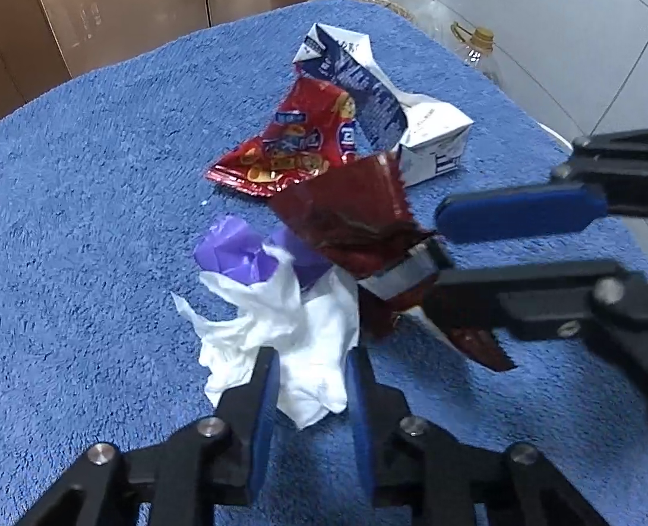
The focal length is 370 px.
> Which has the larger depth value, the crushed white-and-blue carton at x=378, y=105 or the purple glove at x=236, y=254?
The crushed white-and-blue carton.
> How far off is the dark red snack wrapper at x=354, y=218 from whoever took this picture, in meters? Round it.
About 0.10 meters.
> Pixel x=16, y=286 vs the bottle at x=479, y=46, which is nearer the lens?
Pixel x=16, y=286.
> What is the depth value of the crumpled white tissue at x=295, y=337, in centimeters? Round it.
About 13 centimeters.
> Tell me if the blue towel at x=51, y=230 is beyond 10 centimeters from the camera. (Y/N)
Y.
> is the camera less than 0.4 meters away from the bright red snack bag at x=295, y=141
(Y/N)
Y.
